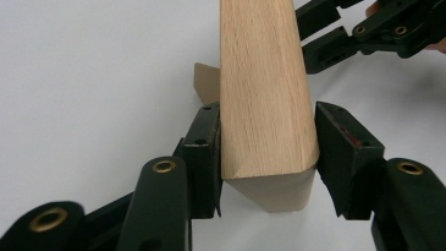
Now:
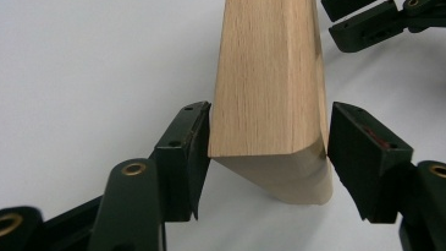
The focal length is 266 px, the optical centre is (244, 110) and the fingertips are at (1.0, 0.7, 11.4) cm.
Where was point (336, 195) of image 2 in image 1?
[312, 198]
